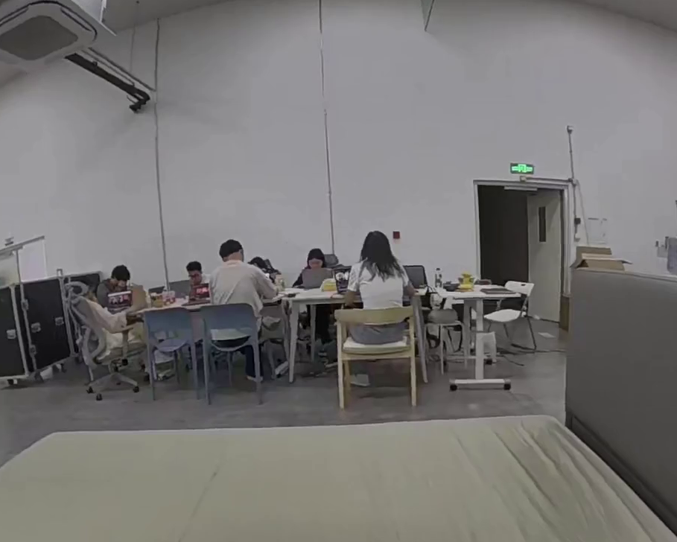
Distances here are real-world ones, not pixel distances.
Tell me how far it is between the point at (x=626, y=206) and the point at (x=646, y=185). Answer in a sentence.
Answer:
The distance separating the point at (x=626, y=206) and the point at (x=646, y=185) is roughly 0.60 metres.
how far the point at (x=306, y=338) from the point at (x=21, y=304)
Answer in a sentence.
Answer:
A string stretched from the point at (x=306, y=338) to the point at (x=21, y=304) would measure 3.59 metres.
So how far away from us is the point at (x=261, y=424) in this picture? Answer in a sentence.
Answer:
The distance from the camera to the point at (x=261, y=424) is 2.71 metres.
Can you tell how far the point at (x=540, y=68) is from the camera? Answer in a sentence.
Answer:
The point at (x=540, y=68) has a depth from the camera of 5.78 metres.
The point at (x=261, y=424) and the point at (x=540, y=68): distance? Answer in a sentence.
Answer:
A straight line from the point at (x=261, y=424) to the point at (x=540, y=68) would be 6.37 metres long.
